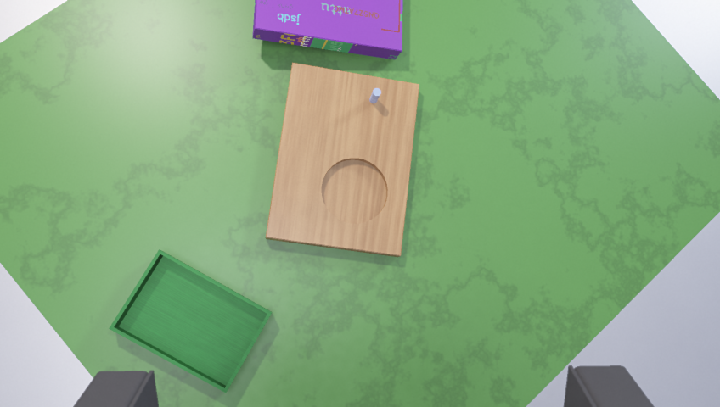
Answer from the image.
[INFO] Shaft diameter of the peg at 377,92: 0.5 centimetres
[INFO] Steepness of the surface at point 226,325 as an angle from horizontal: 0°
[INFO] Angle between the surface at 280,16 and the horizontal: 8°
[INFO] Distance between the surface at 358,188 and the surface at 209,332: 12.4 centimetres
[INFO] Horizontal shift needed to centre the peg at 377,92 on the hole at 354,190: 6.0 centimetres
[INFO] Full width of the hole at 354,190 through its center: 4.1 centimetres
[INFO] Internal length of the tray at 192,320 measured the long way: 7.0 centimetres
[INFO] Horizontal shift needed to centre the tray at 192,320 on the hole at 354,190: 12.1 centimetres
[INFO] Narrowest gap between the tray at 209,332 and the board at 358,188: 3.6 centimetres
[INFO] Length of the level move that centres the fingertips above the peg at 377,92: 15.1 centimetres
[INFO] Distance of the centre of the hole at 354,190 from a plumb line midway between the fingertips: 9.1 centimetres
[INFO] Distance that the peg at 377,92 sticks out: 1.4 centimetres
